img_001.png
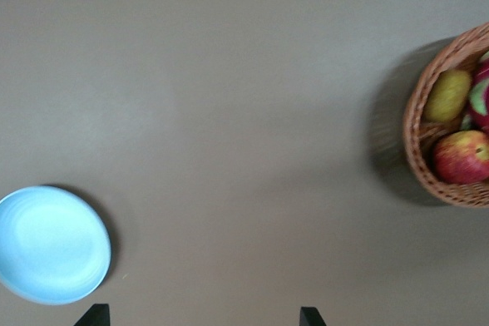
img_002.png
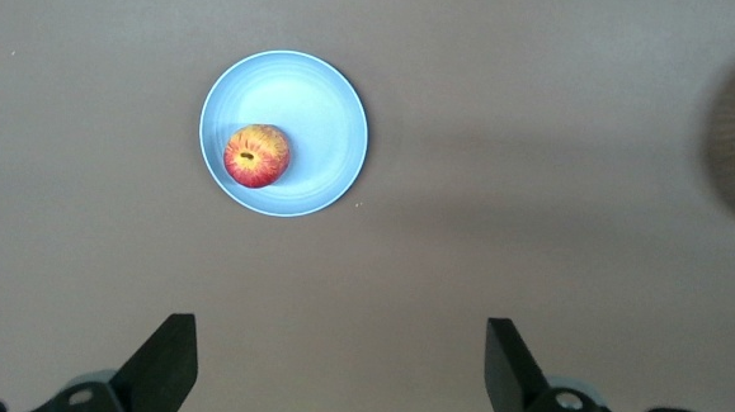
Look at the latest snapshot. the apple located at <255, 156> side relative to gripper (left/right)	Left
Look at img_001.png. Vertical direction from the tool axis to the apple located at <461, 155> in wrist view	Up
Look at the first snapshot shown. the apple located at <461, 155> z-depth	42 centimetres
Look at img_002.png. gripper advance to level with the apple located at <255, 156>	39 centimetres
